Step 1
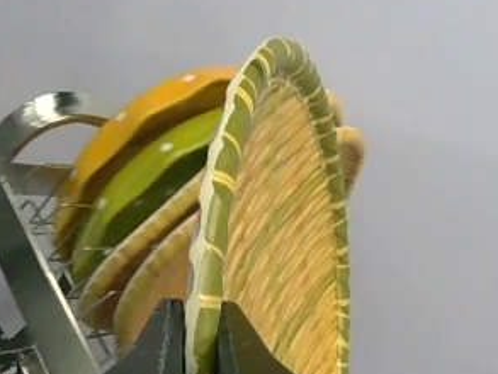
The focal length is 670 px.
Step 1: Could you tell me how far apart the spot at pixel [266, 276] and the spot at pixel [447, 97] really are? About 415mm
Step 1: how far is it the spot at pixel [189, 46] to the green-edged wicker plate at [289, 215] About 483mm
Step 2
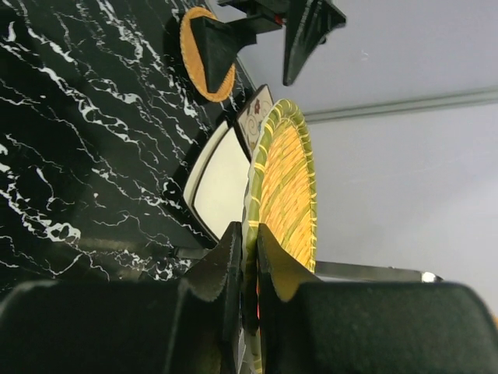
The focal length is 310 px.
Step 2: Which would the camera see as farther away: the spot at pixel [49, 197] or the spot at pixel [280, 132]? The spot at pixel [49, 197]
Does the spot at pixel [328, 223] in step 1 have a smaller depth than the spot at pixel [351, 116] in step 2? Yes
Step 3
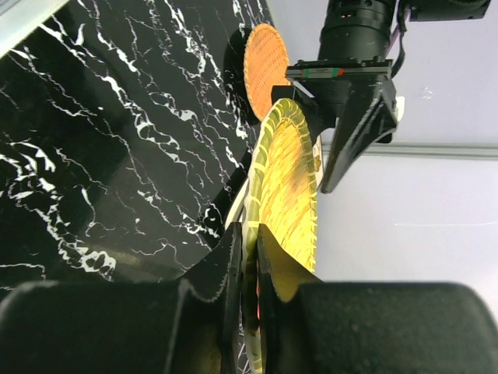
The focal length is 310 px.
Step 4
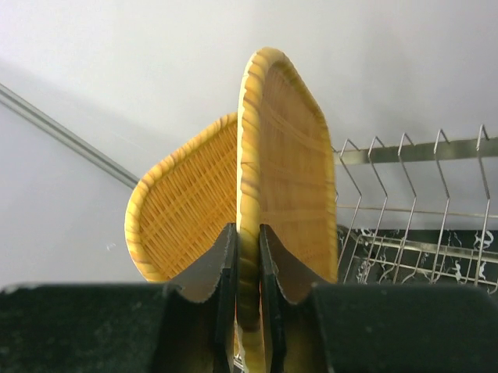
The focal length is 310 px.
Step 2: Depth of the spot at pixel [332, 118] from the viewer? About 951mm
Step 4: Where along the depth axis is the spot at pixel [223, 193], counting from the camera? About 300mm
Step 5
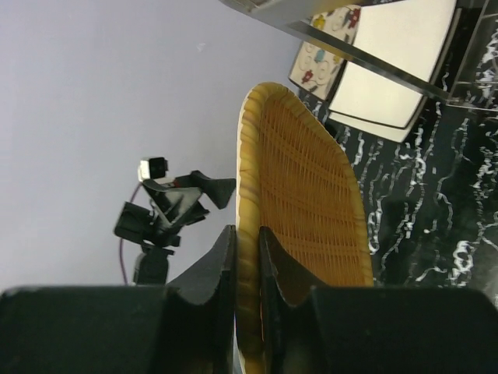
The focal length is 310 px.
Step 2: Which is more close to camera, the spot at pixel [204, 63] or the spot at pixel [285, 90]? The spot at pixel [204, 63]
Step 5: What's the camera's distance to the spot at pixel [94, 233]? About 817mm
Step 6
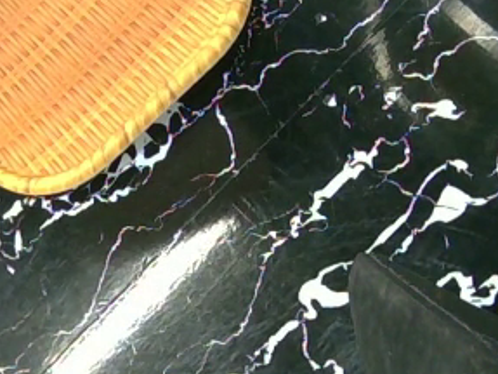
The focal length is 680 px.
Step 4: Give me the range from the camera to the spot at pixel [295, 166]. About 216mm
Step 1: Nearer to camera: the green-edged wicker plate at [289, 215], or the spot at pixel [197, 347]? The spot at pixel [197, 347]
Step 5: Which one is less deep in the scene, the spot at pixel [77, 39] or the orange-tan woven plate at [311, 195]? The orange-tan woven plate at [311, 195]
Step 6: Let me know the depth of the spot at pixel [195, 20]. About 380mm
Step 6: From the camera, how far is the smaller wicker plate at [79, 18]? About 408mm
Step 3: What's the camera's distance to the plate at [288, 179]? About 227mm
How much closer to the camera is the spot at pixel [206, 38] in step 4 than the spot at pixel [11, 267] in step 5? 367mm
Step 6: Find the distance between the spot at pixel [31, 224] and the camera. About 390mm
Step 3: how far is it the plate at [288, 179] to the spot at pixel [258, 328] About 131mm
